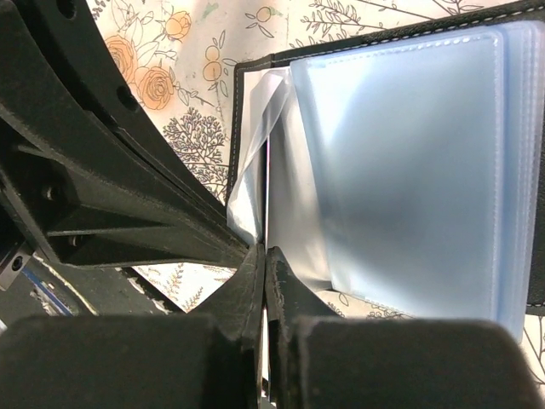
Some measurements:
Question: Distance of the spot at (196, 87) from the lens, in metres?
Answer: 0.219

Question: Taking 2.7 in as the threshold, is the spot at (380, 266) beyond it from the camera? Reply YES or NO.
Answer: YES

